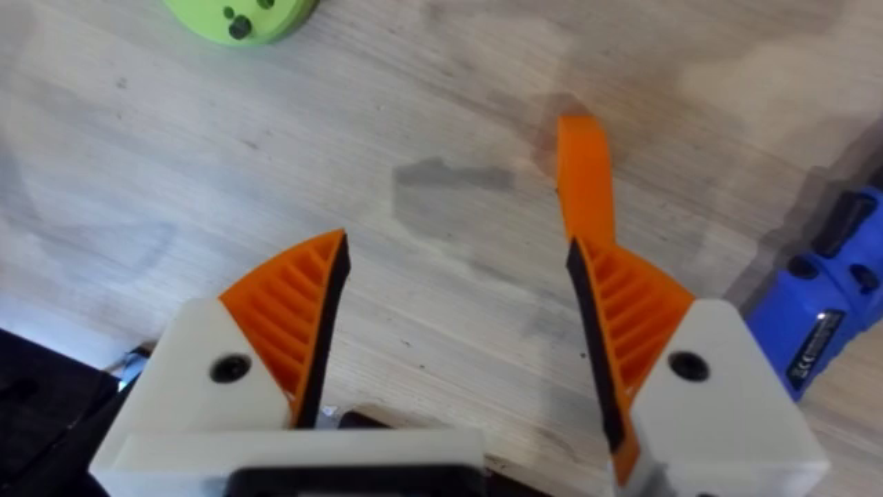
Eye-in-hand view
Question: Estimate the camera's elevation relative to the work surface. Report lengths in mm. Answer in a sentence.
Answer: It's 298 mm up.

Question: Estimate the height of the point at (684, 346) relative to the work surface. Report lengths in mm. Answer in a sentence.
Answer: It's 224 mm up.

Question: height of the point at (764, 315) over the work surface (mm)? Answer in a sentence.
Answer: It's 22 mm up.

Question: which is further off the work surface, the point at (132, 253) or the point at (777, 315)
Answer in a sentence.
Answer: It's the point at (777, 315).

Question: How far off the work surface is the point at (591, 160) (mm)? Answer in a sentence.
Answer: Its height is 67 mm.

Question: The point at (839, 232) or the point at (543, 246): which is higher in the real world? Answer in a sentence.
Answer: It's the point at (839, 232).

